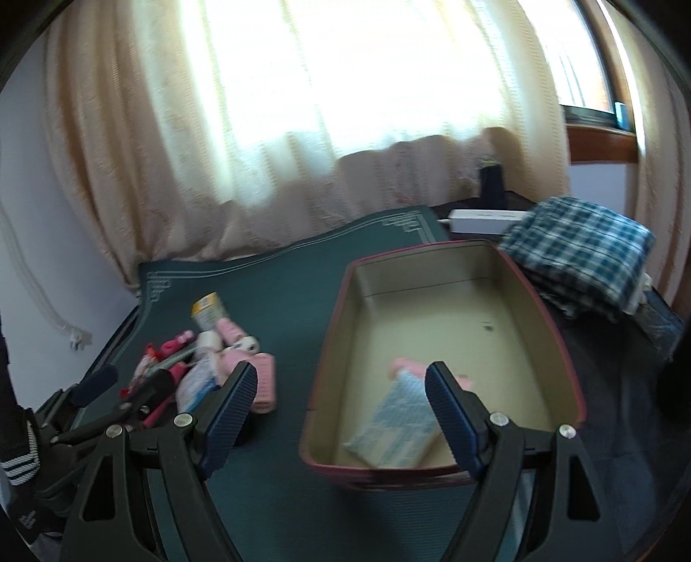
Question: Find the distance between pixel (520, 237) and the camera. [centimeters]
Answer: It's roughly 29.0 cm from the lens.

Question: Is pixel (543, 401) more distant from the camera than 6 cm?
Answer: yes

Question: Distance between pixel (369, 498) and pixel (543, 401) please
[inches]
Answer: The distance is about 6.2 in.

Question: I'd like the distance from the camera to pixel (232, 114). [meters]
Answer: 0.416 m or so.

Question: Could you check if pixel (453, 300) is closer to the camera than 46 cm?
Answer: yes

